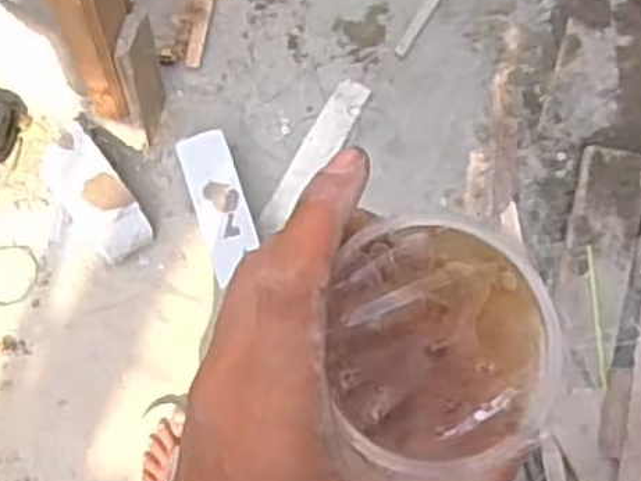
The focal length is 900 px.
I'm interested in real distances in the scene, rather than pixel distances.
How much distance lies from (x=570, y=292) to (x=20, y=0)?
2.909 feet

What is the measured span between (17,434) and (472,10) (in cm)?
100.9

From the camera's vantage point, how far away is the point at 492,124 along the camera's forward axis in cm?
149.4

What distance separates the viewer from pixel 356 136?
4.803ft

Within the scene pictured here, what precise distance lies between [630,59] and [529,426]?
53.15 inches

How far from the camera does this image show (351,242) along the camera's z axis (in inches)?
12.42

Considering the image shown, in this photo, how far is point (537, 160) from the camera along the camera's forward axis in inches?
58.60

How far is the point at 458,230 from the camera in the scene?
12.76 inches

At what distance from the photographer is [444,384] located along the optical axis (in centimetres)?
31.6

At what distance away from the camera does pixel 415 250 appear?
321 millimetres

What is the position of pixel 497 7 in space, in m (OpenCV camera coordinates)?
(0.298, -0.398, 1.556)

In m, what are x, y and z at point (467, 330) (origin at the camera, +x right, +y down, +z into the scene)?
(0.051, 0.031, 0.321)

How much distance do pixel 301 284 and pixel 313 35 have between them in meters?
1.30

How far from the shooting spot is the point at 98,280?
1369 millimetres

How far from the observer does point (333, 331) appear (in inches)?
12.16

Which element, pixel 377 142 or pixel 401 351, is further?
pixel 377 142

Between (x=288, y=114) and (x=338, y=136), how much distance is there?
9.2 cm

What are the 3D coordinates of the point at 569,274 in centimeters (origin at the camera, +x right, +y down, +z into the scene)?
(37.1, 5.0, 139.6)

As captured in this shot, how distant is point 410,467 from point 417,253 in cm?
7.3
